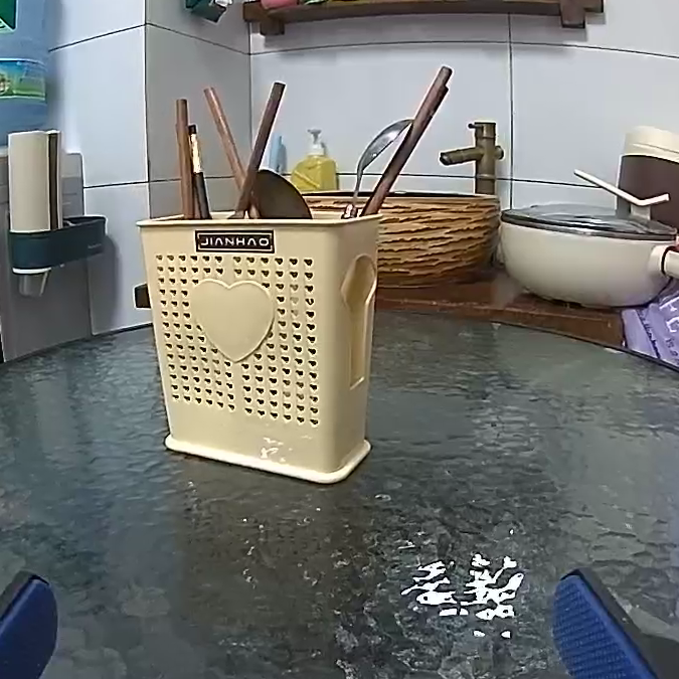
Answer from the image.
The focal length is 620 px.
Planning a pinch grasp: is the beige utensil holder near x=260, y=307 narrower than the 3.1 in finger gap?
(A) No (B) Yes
A

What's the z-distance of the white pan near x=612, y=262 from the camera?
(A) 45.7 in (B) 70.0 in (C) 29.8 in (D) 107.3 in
C

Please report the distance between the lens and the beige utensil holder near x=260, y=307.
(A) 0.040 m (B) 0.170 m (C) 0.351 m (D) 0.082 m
C

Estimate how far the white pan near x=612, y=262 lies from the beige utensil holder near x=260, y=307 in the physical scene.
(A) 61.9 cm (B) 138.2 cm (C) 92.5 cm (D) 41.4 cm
A

